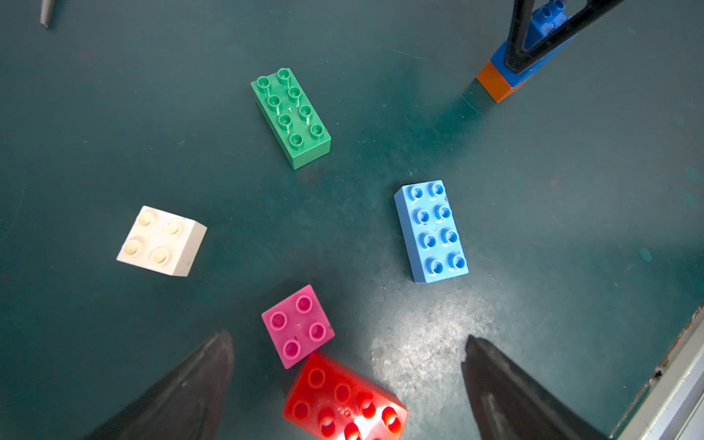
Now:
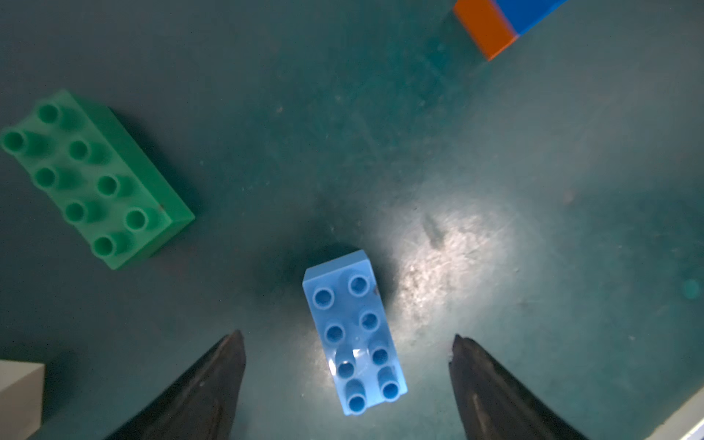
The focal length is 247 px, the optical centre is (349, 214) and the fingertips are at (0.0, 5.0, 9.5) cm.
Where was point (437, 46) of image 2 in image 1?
[469, 92]
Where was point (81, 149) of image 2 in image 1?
[297, 91]
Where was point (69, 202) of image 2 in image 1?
[283, 114]
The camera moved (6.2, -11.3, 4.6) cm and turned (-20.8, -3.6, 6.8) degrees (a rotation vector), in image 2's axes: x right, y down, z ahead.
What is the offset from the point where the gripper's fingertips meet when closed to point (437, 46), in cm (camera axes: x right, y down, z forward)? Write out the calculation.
In image 1: (469, 92)
Lens distortion: small
Corrected for the turn = (469, 92) rotated by (20.8, 3.6, -6.8) degrees = (506, -83)
Disparity in y = -83 - 46 = -129 px
Pixels from centre = -83 - 214 = -297 px
Depth = (focal length * move down - pixels from centre * move ahead) / disparity = (247 * (-11.3) - (-297) * 4.6) / (-129) = (-2791.1 - (-1366.2)) / (-129) = -1424.9 / (-129) = 11.0 cm
Right of the camera: about 3.9 cm
Down from the camera: about -7.0 cm
Offset = (right, down, depth) - fingertips = (3.9, -7.0, 11.0) - (0.0, 5.0, 9.5) = (3.9, -12.0, 1.5) cm
Would the fingertips close on that exact spot? no
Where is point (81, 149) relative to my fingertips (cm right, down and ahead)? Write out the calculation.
In image 1: (297, 91)
Lens distortion: small
Corrected for the turn = (297, 91) rotated by (20.8, 3.6, -6.8) degrees = (275, -40)
Disparity in x = 275 - 81 = 194 px
Pixels from centre = 275 - 349 = -74 px
Depth = (focal length * move right - pixels from centre * move ahead) / disparity = (247 * 6.2 - (-74) * 4.6) / 194 = (1531.4 - (-340.4)) / 194 = 1871.8 / 194 = 9.6 cm
Right of the camera = (x - centre x) * depth / focal length = (81 - 349) * 9.6 / 247 = -10.4 cm
Down from the camera = (y - centre y) * depth / focal length = (149 - 214) * 9.6 / 247 = -2.5 cm
Offset = (right, down, depth) - fingertips = (-10.4, -2.5, 9.6) - (0.0, 5.0, 9.5) = (-10.4, -7.5, 0.1) cm
Would the fingertips close on that exact spot? no
